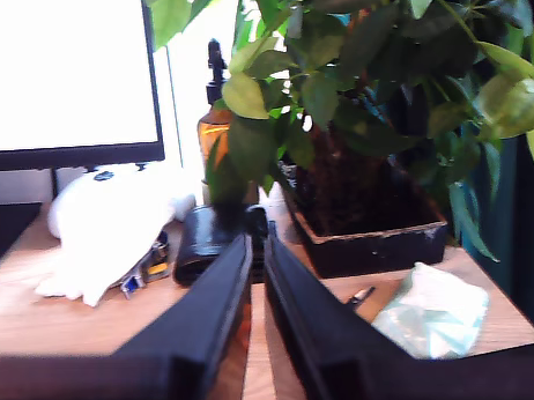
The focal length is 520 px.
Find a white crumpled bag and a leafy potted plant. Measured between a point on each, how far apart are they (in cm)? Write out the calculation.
White crumpled bag: pixel (434, 312), depth ≈ 37.7 cm
Leafy potted plant: pixel (380, 57), depth ≈ 39.5 cm
Gap across the image ≈ 18.8 cm
Depth gap = 39.5 − 37.7 = 1.8 cm
Distance = √(gap across the image² + depth gap²) = √(18.8² + 1.8²) = 18.9 cm
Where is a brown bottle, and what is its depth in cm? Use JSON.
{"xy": [215, 132], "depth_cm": 53.2}
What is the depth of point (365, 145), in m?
0.441
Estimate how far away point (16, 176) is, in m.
0.642
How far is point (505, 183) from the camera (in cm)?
57.1
